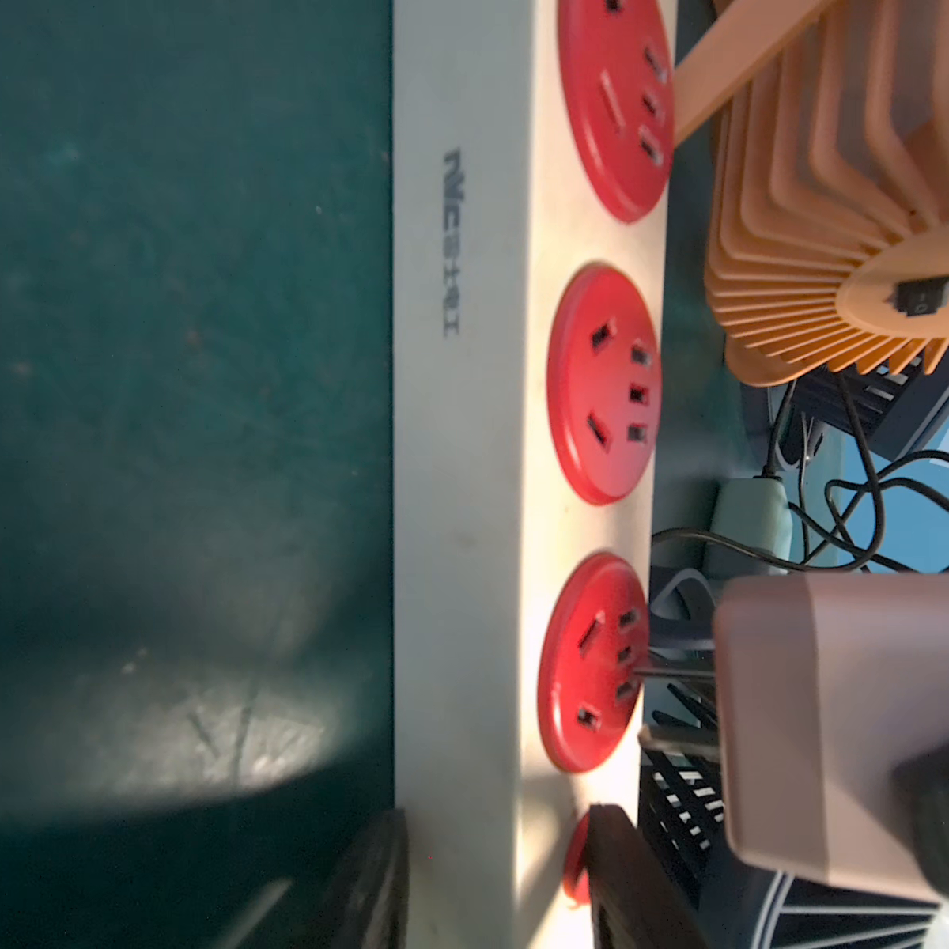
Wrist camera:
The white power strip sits 6.9 cm from the camera.
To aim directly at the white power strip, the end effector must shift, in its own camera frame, up.
